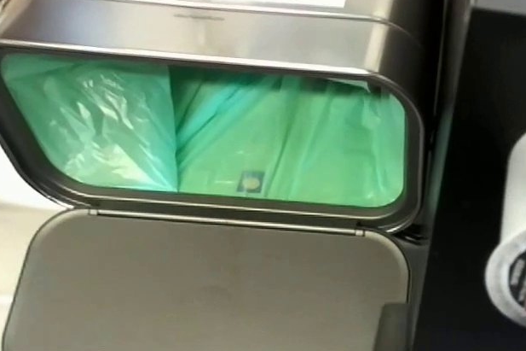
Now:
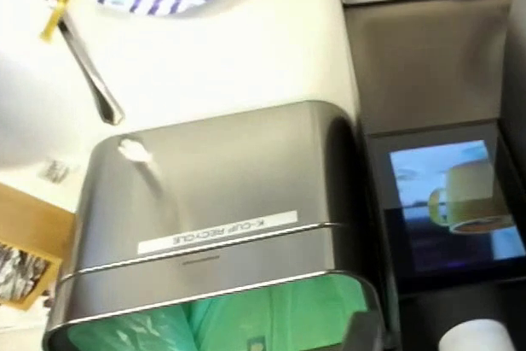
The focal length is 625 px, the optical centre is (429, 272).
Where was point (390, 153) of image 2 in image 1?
out of view
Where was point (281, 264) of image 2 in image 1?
[305, 48]
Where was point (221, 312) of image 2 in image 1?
[220, 131]
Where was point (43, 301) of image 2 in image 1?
hidden
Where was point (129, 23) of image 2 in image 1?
out of view
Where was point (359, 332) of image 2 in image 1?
on the gripper
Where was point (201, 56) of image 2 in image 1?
out of view
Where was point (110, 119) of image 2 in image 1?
out of view
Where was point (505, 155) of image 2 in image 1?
out of view
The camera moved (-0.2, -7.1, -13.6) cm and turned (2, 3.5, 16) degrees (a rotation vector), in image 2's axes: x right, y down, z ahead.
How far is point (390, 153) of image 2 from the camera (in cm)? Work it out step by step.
Match in image 1: out of view, so can't triangulate
Depth ≈ 36.1 cm
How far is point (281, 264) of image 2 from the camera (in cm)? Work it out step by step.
Match in image 1: (305, 48)
Lens distortion: small
Corrected for the turn = (305, 48) rotated by (-2, -3.5, -16) degrees = (212, 117)
Disparity in y = 117 - 264 = -147 px
Pixels from centre = 117 - 272 = -155 px
Depth = (focal length × move down - pixels from centre × move ahead) / disparity = (625 × (-7.1) - (-155) × (-13.6)) / (-147) = (-4437.5 - 2108) / (-147) = -6545.5 / (-147) = 44.5 cm
